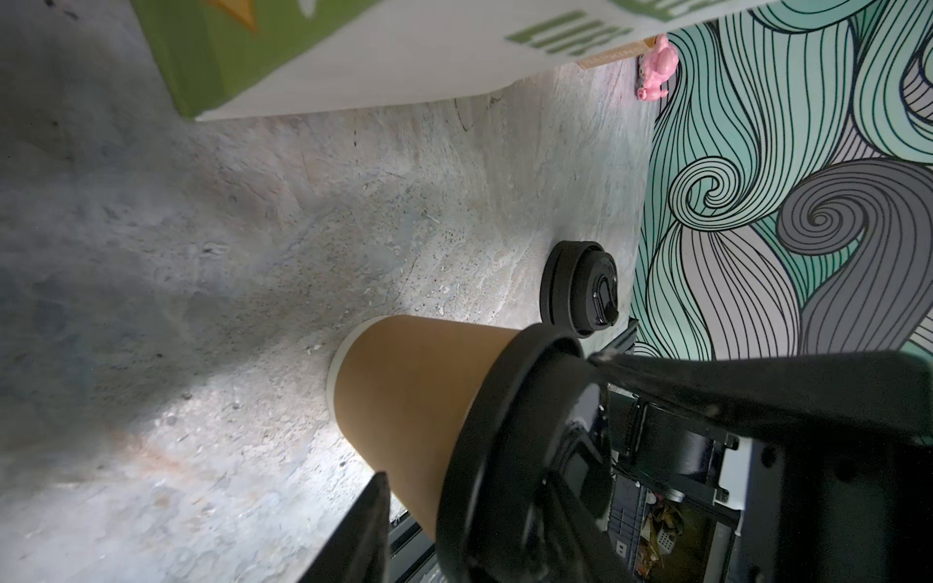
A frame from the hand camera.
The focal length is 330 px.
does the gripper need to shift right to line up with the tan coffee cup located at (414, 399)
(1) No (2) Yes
(1) No
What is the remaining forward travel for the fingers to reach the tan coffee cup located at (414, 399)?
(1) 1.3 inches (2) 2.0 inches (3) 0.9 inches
(3) 0.9 inches
